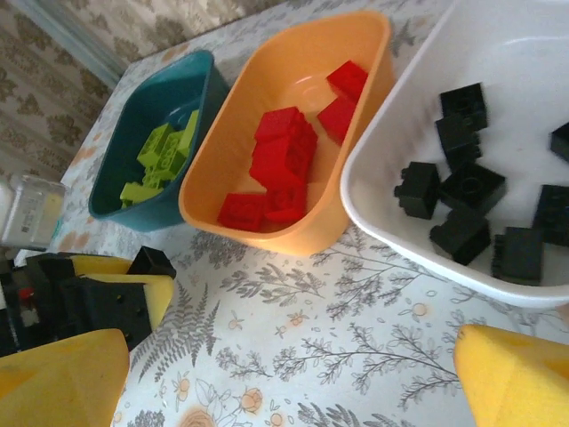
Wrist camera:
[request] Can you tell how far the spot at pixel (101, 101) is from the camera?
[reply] 80.5 cm
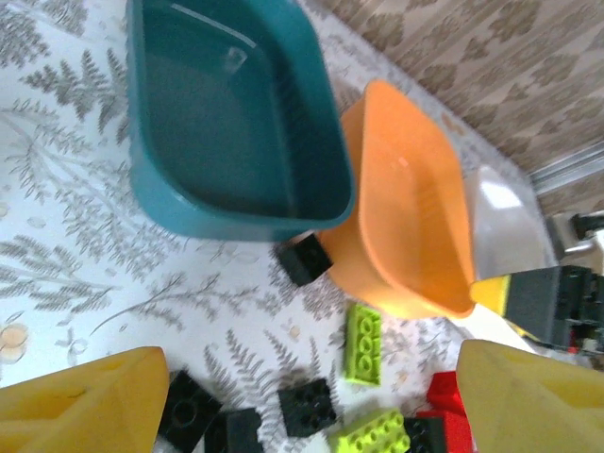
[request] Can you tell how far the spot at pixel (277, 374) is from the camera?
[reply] 26.3 cm
